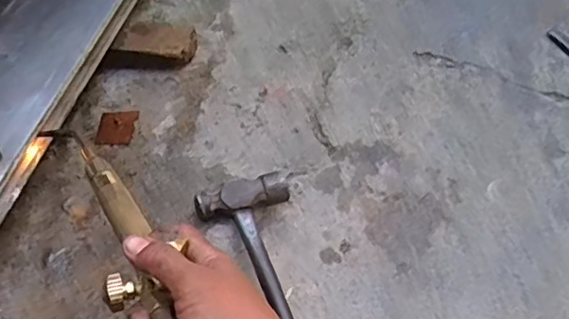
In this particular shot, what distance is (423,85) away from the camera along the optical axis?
777 mm

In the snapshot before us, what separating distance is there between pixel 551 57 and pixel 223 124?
1.633ft

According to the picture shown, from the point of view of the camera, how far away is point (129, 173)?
2.182ft

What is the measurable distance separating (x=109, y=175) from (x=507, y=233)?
0.455 m

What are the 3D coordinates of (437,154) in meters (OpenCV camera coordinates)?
(0.201, -0.007, 0.707)

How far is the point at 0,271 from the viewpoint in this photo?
1.937 feet

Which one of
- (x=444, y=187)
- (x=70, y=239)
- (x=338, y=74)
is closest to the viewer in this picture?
(x=70, y=239)

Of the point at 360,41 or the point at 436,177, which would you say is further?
the point at 360,41

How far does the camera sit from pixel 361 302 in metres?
0.593

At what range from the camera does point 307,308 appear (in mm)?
589

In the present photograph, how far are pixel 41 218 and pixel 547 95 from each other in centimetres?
69.0

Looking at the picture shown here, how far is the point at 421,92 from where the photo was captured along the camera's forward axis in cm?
77.0

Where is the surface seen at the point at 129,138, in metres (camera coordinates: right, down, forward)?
(-0.202, -0.028, 0.700)

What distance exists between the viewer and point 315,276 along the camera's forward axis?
0.611 metres

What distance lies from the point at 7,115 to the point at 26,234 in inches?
5.47

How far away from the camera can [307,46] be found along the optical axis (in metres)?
0.800

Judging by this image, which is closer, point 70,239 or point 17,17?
point 70,239

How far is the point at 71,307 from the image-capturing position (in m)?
0.564

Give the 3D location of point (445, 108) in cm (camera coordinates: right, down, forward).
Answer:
(22.7, -7.3, 75.5)

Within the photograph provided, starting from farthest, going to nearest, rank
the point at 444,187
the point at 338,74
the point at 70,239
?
the point at 338,74, the point at 444,187, the point at 70,239

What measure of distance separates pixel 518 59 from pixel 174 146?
514 mm

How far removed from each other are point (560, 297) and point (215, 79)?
1.655 feet

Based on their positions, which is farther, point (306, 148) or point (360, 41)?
point (360, 41)
